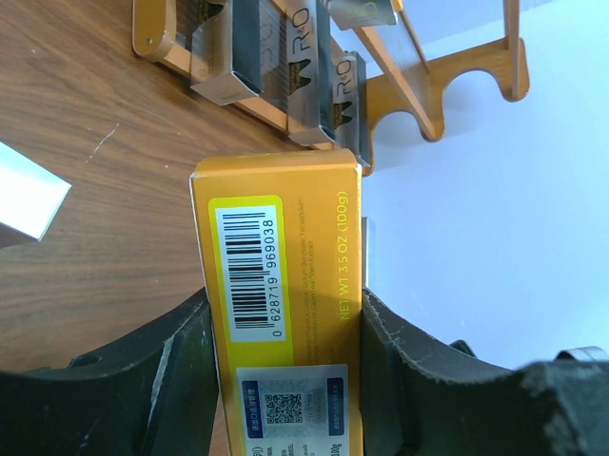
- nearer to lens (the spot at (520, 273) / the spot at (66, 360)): The spot at (66, 360)
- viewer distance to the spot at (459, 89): 73 centimeters
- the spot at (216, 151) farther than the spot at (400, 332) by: 29 centimeters
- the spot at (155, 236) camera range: 31 centimeters
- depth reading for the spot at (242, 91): 33 centimeters
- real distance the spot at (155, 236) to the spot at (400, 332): 27 centimeters
